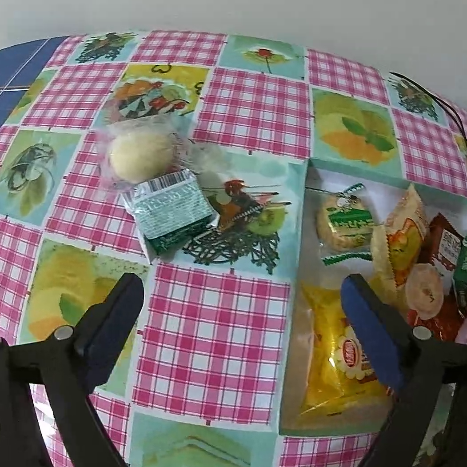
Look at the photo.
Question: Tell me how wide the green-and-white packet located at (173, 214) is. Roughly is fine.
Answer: 6 cm or so.

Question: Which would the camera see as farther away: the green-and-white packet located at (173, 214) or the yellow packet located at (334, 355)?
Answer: The more distant is the green-and-white packet.

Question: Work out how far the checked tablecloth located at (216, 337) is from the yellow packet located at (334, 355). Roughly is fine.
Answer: Around 9 cm, point to point.

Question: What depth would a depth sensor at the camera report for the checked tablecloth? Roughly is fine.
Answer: Close to 19 cm.

